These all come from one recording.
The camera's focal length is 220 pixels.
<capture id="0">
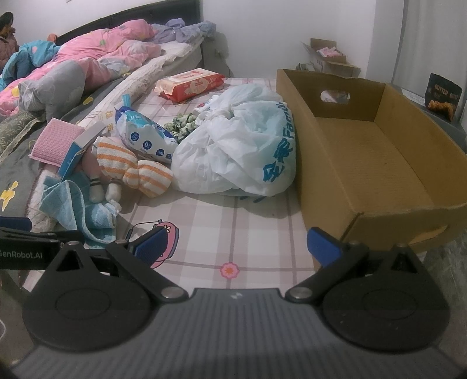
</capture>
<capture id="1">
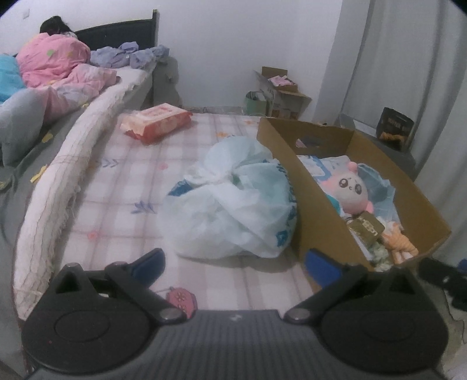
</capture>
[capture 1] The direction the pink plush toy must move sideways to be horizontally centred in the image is left.
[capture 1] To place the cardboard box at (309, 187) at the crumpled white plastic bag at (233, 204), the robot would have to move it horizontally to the left in the image.
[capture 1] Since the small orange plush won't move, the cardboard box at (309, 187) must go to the right in the image to meet it.
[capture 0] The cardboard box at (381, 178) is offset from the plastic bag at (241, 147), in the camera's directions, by 24.8 cm to the right, 3.2 cm down and 8.6 cm forward.
